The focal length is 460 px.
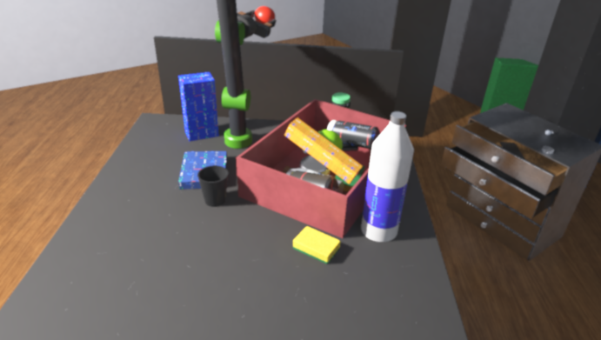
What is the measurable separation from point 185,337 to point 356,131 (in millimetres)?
663

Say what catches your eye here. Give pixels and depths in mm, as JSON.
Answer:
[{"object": "jar", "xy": [355, 133], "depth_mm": 1226}, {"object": "sponge", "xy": [317, 244], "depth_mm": 1015}, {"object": "bottle", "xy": [387, 181], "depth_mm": 968}, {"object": "box", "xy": [197, 163], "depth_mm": 1269}]

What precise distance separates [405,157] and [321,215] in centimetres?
25.2

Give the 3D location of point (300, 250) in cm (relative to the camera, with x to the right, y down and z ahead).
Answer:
(0.0, 18.0, 102.7)

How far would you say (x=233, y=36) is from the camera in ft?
3.848

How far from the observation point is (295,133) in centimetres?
112.8

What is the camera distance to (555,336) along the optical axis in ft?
5.981

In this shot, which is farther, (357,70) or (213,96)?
(357,70)

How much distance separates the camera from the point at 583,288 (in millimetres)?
2040

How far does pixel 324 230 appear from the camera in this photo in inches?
42.88

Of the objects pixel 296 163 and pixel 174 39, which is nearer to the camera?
pixel 296 163

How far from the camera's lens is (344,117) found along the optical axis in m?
1.381

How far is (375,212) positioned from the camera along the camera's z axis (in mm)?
1025

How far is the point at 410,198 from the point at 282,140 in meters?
0.392

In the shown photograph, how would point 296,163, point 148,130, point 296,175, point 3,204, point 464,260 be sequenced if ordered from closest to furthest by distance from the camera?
1. point 296,175
2. point 296,163
3. point 148,130
4. point 464,260
5. point 3,204

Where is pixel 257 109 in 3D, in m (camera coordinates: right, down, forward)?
(-0.170, -0.239, 1.793)

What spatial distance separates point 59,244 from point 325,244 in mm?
584

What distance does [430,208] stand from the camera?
249.2 centimetres
